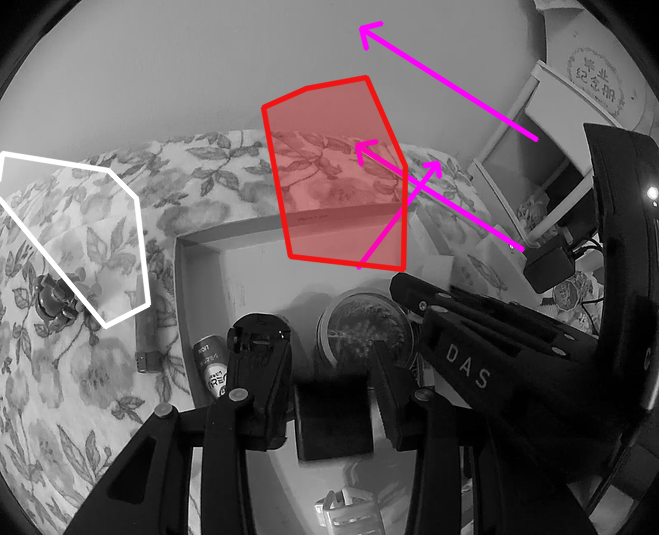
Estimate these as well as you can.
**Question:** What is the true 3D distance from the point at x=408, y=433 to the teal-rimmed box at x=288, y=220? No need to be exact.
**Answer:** 178 millimetres.

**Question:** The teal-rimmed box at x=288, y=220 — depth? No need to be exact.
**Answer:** 202 millimetres.

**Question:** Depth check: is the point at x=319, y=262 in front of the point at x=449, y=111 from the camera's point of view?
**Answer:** Yes.

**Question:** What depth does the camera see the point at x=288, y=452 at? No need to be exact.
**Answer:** 142 millimetres.

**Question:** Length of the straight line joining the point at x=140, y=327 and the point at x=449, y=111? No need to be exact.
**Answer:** 498 millimetres.

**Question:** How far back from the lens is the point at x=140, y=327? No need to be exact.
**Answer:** 149 millimetres.

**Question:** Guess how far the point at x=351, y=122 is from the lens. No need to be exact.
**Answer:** 323 millimetres.

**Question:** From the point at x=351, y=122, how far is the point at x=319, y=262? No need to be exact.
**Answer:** 250 millimetres.

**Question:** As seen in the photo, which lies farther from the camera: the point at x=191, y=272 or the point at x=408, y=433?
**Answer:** The point at x=191, y=272.

